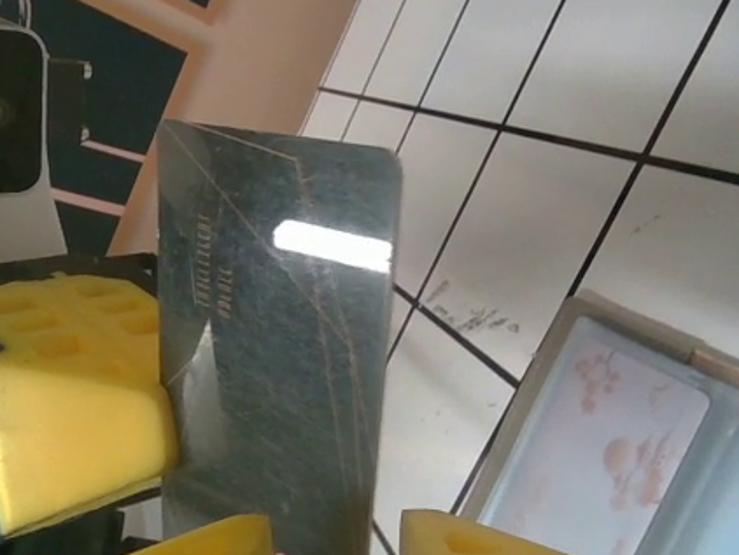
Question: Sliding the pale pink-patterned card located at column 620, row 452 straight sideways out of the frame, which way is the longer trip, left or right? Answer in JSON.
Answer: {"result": "left"}

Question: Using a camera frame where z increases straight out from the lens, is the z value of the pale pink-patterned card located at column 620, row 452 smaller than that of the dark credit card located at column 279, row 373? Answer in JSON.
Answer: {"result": "no"}

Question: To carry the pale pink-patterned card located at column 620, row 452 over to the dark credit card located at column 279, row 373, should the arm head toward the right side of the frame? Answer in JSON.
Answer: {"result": "no"}

